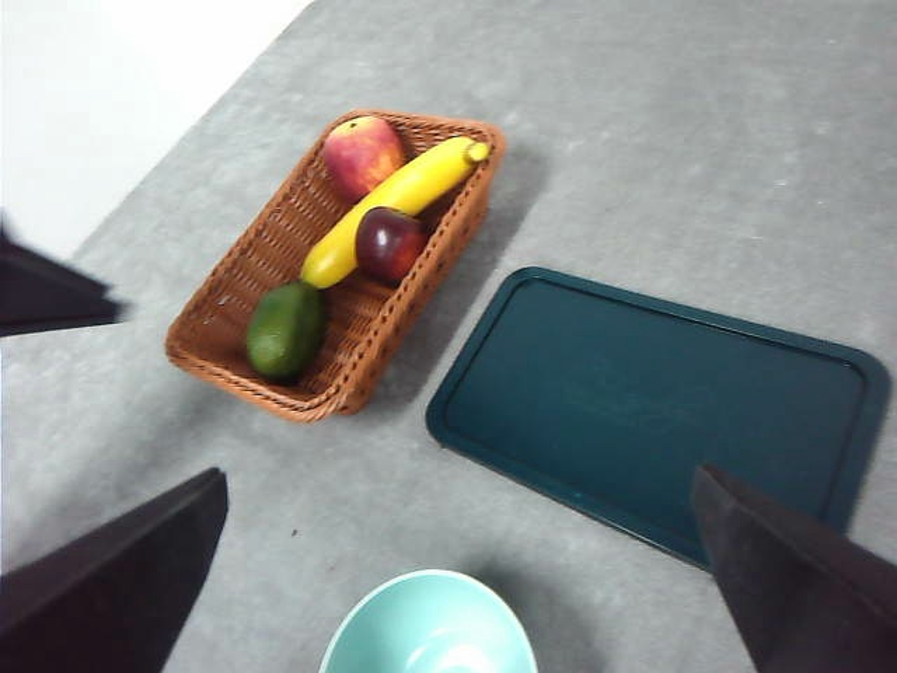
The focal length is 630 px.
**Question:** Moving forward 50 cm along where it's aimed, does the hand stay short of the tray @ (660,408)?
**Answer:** no

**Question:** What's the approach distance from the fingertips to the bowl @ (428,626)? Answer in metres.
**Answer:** 0.185 m forward.

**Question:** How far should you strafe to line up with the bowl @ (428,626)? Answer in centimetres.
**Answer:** Approximately 1.9 cm to the left.

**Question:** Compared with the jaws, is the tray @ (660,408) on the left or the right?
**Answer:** Right, that's it.

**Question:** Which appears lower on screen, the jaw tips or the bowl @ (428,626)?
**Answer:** The bowl @ (428,626) is lower in the image.

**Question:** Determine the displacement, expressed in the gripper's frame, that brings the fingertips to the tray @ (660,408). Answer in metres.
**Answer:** The gripper should go 0.131 m to the right, 0.122 m down and 0.263 m forward.

